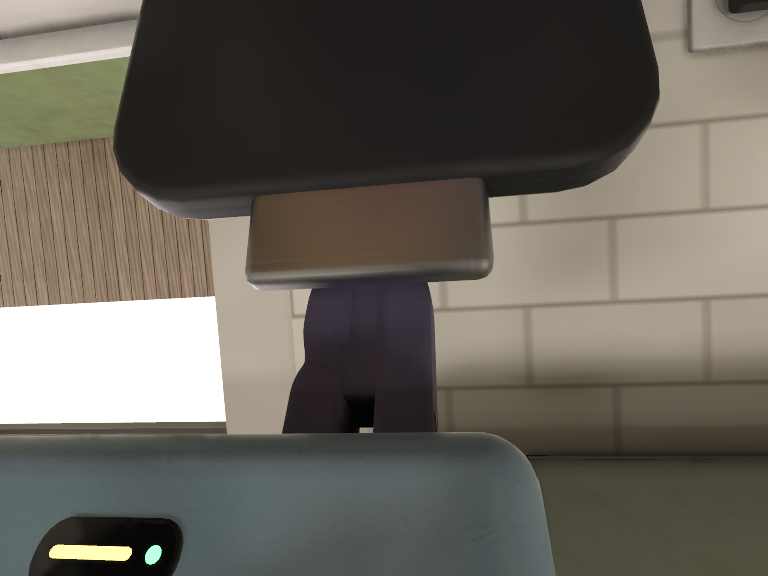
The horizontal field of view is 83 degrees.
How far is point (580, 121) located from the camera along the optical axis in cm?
8.3

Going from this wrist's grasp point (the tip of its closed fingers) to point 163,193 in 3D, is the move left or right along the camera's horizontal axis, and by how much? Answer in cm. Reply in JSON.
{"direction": "left", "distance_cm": 4.6}

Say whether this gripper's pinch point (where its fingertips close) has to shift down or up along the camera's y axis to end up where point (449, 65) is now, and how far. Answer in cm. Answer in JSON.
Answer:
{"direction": "up", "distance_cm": 2.9}

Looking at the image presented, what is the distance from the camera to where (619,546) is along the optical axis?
27.7cm

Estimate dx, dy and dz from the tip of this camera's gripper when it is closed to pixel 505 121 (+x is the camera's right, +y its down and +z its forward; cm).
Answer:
(2.6, -1.4, -3.2)

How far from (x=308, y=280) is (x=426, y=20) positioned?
2.51 inches

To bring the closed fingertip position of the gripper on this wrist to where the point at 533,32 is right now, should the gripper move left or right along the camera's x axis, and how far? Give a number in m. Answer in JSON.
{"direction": "right", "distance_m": 0.033}

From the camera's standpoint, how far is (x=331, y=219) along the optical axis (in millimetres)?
88

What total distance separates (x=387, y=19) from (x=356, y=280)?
2.40 inches

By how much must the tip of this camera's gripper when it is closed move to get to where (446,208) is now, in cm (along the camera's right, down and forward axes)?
(1.4, 0.3, -3.3)

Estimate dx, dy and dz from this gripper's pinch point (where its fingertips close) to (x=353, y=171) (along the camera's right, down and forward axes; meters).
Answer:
(-0.004, -0.005, -0.030)

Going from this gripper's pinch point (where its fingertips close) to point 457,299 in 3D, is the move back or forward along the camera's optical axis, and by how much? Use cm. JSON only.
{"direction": "forward", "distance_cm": 28.9}

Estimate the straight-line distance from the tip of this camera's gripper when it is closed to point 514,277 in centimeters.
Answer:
30.6

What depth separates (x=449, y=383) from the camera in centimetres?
41.4

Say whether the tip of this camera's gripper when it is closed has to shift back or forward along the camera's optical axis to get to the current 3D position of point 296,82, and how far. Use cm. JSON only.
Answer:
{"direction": "back", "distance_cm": 2.1}

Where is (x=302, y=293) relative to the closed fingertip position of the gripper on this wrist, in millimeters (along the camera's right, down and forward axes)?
(-78, 24, 309)

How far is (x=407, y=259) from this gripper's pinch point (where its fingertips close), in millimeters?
38

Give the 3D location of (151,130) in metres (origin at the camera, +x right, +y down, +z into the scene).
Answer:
(-0.053, -0.036, 0.099)

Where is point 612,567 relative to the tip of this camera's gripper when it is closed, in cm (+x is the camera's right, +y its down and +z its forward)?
(13.8, 18.5, 14.2)

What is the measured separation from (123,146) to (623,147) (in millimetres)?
106
